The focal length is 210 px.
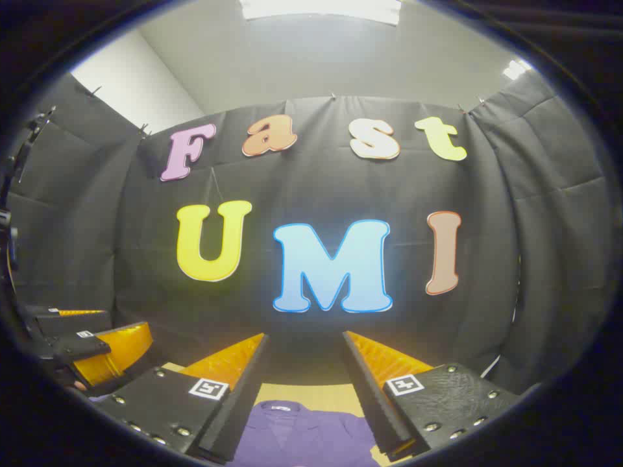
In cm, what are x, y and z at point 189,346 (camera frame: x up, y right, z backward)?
(-49.8, -47.5, -59.4)

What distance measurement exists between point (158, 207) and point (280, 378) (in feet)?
2.85

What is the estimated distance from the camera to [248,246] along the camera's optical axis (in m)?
0.65

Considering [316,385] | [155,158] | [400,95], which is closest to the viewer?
[316,385]

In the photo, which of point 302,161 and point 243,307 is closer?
point 243,307

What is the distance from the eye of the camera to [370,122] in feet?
2.66

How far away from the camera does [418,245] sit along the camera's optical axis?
622 millimetres

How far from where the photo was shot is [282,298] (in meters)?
0.59

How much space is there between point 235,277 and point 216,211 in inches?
11.01

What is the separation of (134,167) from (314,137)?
32.50 inches

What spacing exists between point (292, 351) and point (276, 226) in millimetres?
464

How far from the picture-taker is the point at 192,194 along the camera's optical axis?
720 millimetres

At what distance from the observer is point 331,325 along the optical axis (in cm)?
56.9

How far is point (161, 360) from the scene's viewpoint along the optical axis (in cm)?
53.5

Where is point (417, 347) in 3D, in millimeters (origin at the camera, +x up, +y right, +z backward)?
(-437, 367, -538)

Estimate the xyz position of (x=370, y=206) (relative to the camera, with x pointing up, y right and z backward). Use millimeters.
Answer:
(102, 198, -665)

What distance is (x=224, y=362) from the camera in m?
0.09

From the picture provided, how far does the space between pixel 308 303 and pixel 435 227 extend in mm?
514

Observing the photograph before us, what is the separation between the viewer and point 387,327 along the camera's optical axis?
0.56 meters

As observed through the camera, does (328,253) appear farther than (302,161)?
No

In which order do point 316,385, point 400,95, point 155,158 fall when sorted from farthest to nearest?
point 400,95, point 155,158, point 316,385

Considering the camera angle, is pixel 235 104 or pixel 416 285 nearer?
pixel 416 285

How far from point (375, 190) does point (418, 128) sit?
0.51 metres
